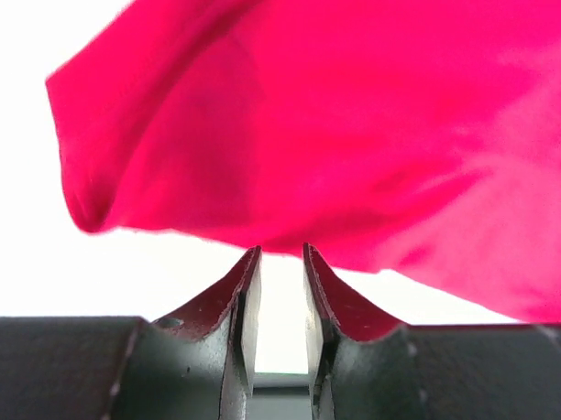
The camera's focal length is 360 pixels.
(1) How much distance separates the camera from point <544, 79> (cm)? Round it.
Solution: 15
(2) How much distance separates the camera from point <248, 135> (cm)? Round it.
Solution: 14
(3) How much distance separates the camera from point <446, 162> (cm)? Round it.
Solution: 17
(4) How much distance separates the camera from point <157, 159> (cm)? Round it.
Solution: 14
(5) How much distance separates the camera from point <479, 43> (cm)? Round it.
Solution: 14
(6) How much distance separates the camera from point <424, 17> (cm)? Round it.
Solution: 13
